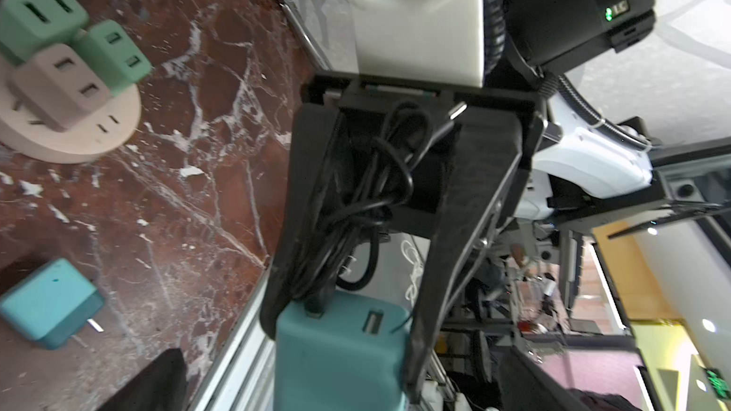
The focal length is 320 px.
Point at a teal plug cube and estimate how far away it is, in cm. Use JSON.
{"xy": [38, 18], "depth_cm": 19.8}
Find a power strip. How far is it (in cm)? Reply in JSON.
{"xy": [107, 127], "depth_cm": 26.2}
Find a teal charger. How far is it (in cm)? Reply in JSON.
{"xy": [339, 353], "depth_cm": 8.9}
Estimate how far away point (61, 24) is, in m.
0.208
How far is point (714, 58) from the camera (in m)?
0.519
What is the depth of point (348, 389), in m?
0.090
